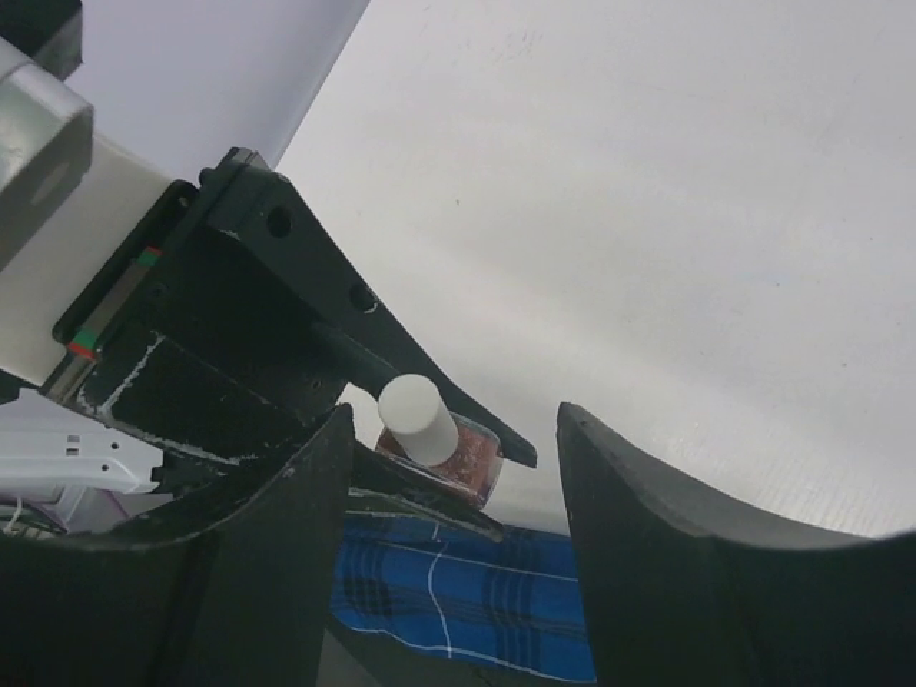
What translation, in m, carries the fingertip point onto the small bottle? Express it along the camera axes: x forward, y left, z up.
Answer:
-0.007, 0.006, -0.005
